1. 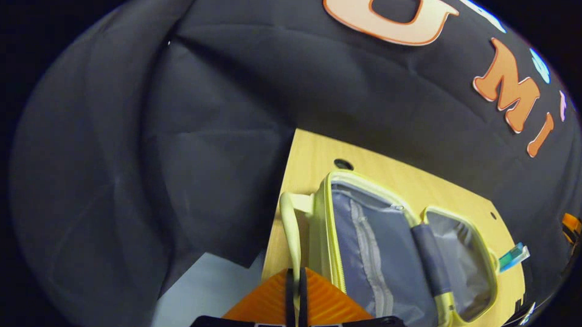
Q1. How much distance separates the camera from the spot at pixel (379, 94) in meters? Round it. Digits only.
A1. 0.46

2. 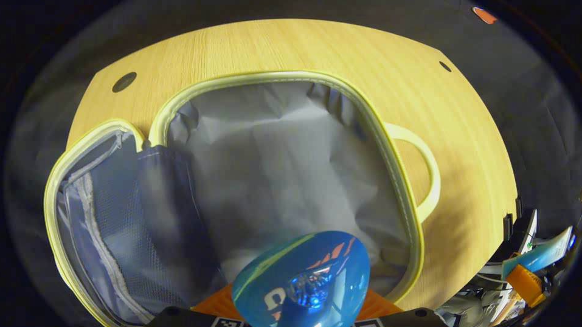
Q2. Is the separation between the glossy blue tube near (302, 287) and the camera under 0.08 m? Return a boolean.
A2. True

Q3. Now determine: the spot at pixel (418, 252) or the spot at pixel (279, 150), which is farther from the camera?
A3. spot at pixel (279, 150)

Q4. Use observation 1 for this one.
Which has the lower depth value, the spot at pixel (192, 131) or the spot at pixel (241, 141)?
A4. spot at pixel (192, 131)

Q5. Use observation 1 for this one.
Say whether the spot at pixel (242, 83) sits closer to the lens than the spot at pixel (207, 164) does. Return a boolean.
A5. True

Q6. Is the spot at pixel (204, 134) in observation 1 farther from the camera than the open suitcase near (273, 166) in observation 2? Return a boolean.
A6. True

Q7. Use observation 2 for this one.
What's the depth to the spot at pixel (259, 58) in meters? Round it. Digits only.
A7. 0.29

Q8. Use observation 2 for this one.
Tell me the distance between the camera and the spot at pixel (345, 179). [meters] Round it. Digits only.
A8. 0.22

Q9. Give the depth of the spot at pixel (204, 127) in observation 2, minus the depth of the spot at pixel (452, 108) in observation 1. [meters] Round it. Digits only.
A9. -0.22

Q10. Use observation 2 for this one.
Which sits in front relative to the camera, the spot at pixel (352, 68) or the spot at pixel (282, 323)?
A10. spot at pixel (282, 323)

